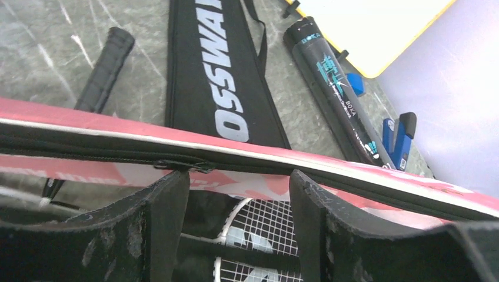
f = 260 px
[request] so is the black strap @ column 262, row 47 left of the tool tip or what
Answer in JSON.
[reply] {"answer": false}
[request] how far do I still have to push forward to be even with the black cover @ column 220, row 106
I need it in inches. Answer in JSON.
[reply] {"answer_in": 7.7}
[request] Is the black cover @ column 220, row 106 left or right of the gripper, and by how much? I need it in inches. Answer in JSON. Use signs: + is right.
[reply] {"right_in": -1.4}
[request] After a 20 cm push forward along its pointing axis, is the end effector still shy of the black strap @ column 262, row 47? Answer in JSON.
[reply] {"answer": true}
